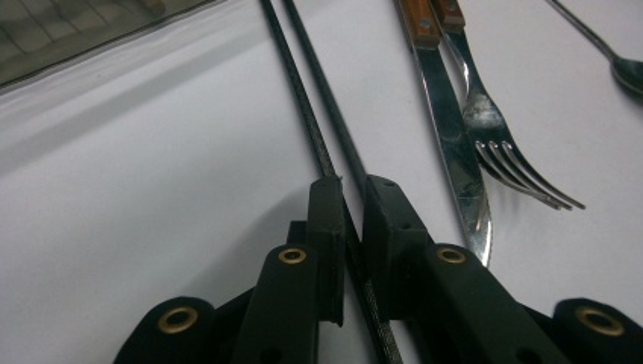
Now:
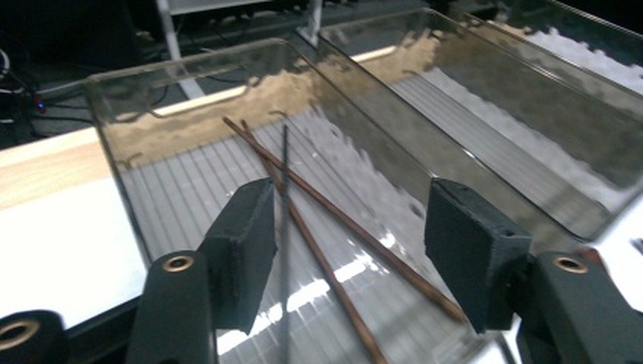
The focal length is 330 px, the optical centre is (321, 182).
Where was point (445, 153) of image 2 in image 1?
out of view
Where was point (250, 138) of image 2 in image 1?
out of view
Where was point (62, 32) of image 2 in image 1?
out of view
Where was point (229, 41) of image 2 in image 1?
out of view
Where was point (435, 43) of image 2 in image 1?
out of view
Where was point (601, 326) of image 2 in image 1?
on the gripper
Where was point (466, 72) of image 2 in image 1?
out of view
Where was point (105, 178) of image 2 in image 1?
out of view
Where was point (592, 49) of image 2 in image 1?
out of view
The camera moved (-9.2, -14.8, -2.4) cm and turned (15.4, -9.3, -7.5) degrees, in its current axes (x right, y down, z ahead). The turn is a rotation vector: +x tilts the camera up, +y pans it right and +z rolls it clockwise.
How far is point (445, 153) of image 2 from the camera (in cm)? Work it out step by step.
In image 1: out of view, so can't triangulate
Estimated depth ≈ 22.1 cm
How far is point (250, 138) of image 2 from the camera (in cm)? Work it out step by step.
In image 1: out of view, so can't triangulate
Estimated depth ≈ 30.0 cm
